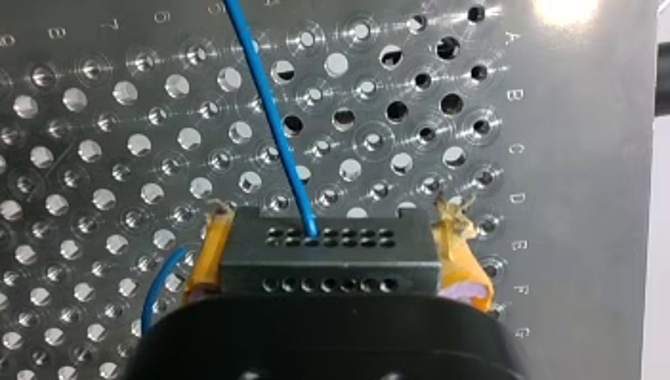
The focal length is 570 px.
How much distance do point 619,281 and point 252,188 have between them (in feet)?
0.544

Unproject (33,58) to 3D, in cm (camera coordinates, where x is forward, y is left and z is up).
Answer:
(22.0, 11.4, 5.0)

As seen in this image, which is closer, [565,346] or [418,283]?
[418,283]

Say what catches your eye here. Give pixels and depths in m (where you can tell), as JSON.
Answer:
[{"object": "thin blue cable", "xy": [260, 88]}, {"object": "black connector", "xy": [331, 253], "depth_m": 0.107}]

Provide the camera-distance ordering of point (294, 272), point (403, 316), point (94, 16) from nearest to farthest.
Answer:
1. point (403, 316)
2. point (294, 272)
3. point (94, 16)

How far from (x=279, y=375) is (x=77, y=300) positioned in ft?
0.691

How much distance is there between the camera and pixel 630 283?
0.255 metres

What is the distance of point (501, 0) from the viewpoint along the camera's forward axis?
8.35 inches

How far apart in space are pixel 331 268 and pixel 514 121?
0.507ft

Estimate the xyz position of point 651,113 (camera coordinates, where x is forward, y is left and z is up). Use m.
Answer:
(0.230, -0.125, 0.030)

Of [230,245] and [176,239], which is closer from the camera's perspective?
[230,245]

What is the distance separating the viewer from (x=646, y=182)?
24.0 centimetres

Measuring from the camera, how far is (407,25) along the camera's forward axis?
8.43 inches

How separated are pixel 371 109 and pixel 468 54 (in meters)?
0.042

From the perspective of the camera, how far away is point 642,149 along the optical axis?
0.235 metres

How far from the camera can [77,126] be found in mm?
228

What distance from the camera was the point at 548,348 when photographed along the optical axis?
0.267 metres

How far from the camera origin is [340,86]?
222 millimetres
